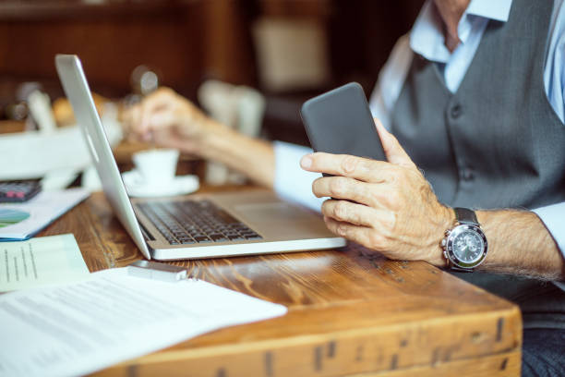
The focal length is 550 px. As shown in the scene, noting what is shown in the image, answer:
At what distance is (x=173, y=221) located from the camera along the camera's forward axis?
816 mm

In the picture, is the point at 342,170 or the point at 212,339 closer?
the point at 212,339

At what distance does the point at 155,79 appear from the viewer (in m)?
2.88

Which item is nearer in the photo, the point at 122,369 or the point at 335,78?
the point at 122,369

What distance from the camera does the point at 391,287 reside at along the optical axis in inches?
22.1

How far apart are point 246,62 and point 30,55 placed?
186cm

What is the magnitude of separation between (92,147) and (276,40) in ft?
13.6

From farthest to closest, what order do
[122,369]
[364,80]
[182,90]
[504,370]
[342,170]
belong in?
[364,80] → [182,90] → [342,170] → [504,370] → [122,369]

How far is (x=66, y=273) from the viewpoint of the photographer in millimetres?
599

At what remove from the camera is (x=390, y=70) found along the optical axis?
1.28 meters

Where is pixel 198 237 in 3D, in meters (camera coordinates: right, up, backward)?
(-0.11, -0.06, -0.71)

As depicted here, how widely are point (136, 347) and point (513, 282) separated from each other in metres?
0.66

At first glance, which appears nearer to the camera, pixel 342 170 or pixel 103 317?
pixel 103 317

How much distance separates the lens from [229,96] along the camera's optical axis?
7.85ft

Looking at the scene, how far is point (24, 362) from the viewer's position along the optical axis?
16.0 inches

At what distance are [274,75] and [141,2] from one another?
1253 mm

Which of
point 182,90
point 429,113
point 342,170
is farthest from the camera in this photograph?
point 182,90

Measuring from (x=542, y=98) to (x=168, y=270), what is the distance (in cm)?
62

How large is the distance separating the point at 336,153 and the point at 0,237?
0.46 metres

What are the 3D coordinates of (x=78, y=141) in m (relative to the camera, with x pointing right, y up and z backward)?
(-0.51, 0.12, -1.38)

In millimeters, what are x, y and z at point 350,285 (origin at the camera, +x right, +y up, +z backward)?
(70, -100, -572)

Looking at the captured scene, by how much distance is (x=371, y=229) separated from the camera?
0.66m

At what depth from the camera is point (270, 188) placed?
4.05ft
